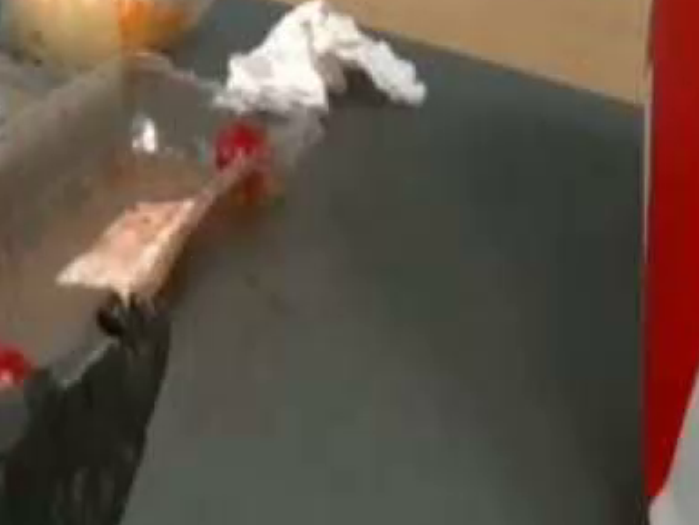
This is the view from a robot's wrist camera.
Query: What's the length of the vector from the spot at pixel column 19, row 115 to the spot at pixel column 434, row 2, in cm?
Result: 34.4 centimetres
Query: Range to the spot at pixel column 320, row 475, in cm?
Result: 29.1 centimetres
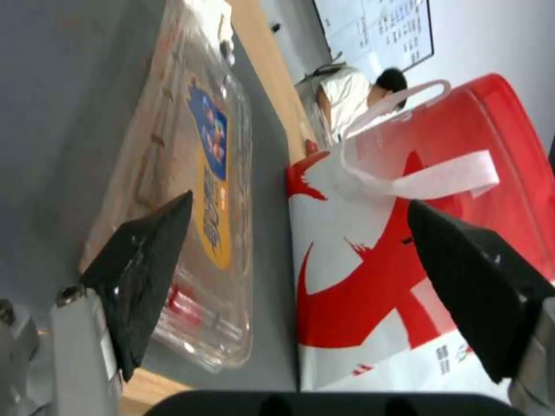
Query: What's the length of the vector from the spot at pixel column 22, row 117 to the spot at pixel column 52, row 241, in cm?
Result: 4.6 centimetres
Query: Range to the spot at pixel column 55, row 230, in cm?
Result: 12.9 centimetres
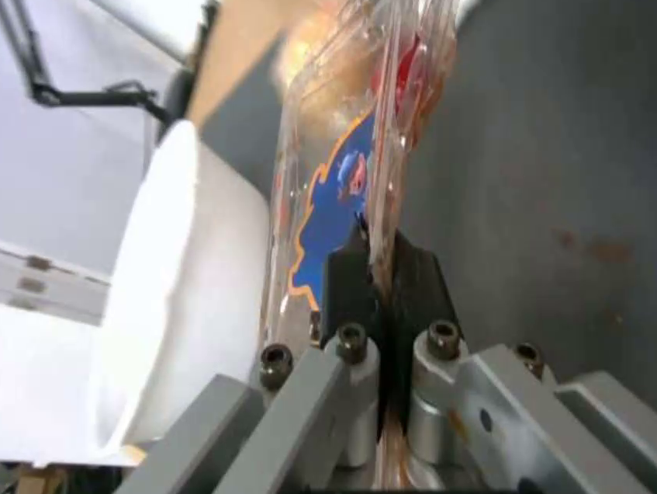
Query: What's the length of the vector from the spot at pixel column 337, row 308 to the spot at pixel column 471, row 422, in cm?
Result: 4.0 centimetres
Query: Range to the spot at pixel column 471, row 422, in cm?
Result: 8.2 centimetres
